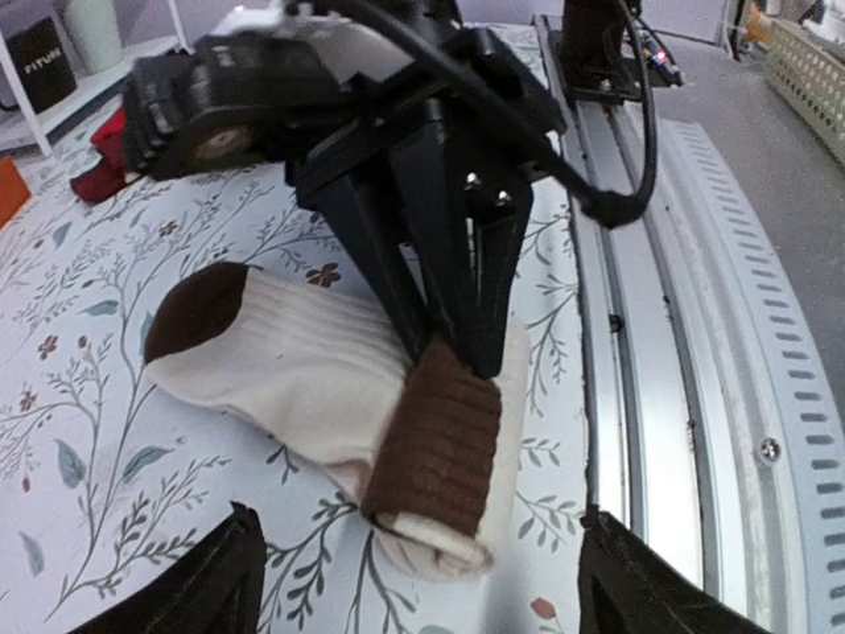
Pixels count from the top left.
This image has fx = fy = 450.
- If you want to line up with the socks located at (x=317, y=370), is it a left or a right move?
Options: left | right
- left
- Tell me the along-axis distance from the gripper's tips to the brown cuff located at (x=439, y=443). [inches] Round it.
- 1 in.
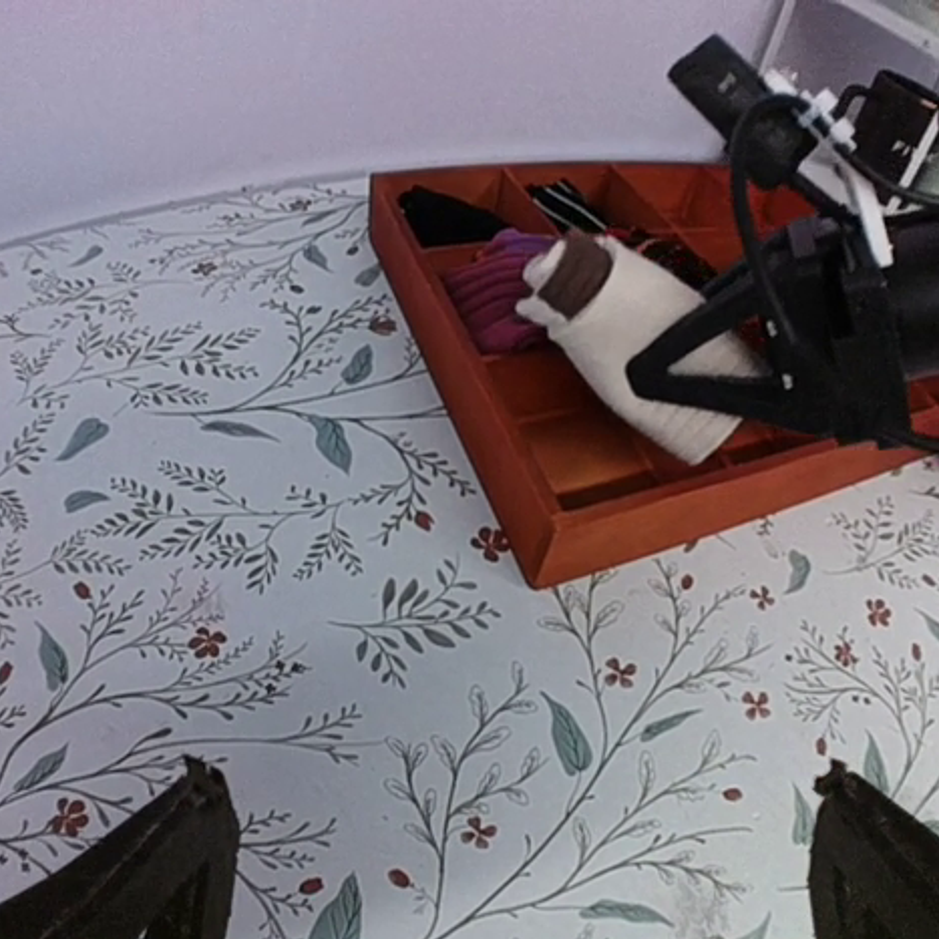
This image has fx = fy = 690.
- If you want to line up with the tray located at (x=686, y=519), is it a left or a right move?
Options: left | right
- right
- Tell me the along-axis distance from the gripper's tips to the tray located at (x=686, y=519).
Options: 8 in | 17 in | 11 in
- 8 in
